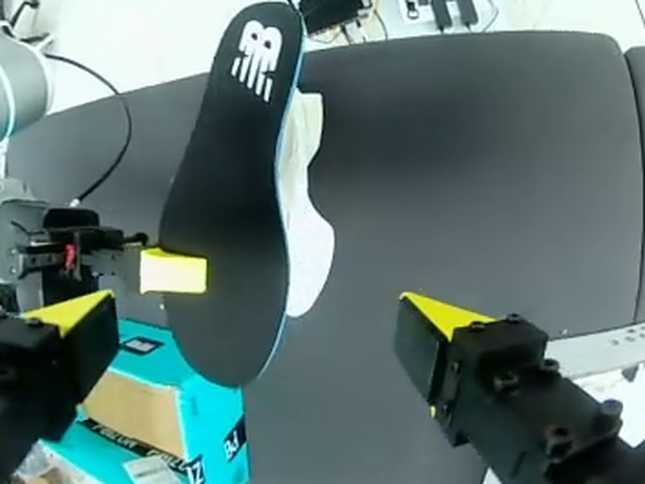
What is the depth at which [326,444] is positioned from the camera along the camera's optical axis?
543mm

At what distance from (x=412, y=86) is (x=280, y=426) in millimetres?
522

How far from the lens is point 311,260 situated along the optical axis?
465 mm

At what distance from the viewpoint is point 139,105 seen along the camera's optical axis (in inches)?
21.44

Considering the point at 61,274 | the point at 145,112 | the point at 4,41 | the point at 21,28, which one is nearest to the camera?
the point at 61,274

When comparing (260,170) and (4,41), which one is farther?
(4,41)

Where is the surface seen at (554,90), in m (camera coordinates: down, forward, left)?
(-0.167, 0.395, -0.302)

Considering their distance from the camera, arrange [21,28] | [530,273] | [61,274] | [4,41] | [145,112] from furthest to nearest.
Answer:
[21,28], [145,112], [530,273], [4,41], [61,274]

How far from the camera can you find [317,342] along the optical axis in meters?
0.522

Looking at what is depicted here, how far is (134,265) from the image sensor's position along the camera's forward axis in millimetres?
216

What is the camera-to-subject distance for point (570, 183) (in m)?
0.409

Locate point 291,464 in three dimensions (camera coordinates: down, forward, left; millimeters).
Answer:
(376, 566, 33)

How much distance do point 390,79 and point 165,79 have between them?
4.064 feet

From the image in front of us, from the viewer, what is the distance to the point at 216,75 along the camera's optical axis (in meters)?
0.231

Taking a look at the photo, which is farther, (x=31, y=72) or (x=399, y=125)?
(x=399, y=125)

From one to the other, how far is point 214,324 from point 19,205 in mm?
176

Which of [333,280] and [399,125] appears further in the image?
[333,280]

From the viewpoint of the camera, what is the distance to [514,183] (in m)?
0.429

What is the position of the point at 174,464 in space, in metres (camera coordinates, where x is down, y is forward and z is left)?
(0.434, 0.598, 0.245)

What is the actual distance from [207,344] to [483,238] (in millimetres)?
348

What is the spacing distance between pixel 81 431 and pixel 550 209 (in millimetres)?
913

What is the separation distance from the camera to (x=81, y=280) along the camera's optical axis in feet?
0.756

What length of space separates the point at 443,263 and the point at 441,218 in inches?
2.21
